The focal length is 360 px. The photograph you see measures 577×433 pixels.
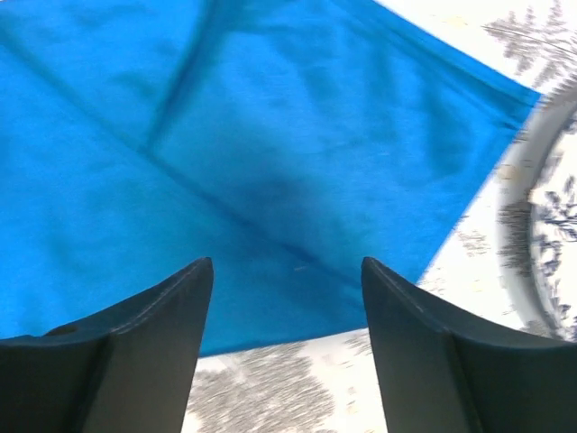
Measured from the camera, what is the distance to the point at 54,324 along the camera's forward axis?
210 millimetres

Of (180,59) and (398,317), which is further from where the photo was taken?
(180,59)

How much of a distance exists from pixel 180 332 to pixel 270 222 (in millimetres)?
117

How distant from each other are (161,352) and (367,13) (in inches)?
8.30

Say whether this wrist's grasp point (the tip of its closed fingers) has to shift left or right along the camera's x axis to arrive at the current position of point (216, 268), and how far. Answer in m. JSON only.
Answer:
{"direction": "left", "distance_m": 0.043}

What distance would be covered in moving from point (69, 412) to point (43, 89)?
8.62 inches

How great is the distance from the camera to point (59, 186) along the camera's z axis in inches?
8.32

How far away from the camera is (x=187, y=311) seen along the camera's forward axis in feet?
0.38

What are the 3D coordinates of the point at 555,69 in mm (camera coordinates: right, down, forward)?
(161, -91, 211)

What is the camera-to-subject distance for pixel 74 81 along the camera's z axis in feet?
0.69

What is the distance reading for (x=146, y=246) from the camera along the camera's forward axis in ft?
0.71

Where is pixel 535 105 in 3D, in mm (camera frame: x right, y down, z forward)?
(146, -68, 207)

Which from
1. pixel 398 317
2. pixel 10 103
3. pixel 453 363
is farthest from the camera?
pixel 10 103

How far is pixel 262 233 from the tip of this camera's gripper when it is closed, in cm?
7.0

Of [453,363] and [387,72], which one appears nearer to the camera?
[453,363]

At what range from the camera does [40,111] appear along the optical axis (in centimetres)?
21.1

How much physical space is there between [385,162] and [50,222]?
0.20 meters

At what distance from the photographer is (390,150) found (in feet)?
0.70

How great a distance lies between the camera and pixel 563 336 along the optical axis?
0.20 meters

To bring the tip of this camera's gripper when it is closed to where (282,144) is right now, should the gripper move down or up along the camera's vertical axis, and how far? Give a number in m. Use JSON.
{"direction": "up", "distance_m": 0.065}

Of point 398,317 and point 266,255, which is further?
point 266,255

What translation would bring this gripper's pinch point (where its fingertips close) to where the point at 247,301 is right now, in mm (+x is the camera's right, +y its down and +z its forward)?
(-24, 31, 68)

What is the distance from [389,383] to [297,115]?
15.7cm

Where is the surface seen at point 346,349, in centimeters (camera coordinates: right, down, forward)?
(3.6, 8.1, 22.2)

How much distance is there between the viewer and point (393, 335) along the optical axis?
10.3 cm

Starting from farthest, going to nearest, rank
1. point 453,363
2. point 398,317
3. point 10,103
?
1. point 10,103
2. point 398,317
3. point 453,363

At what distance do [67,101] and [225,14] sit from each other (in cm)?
10.9
